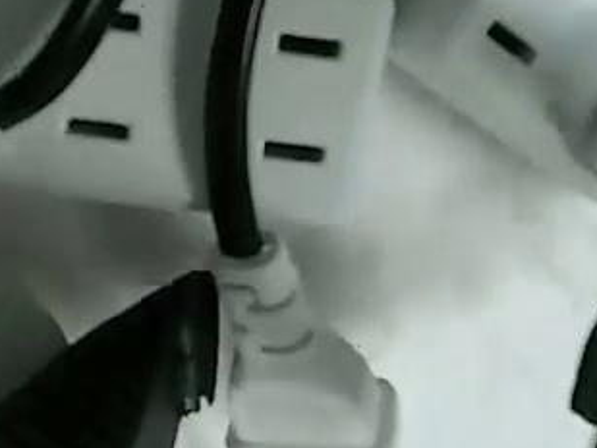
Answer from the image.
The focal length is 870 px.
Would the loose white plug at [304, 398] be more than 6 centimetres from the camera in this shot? yep
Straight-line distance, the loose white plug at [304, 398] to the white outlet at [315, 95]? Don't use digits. four centimetres
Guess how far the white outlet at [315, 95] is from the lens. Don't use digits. ten centimetres
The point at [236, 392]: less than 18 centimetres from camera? yep
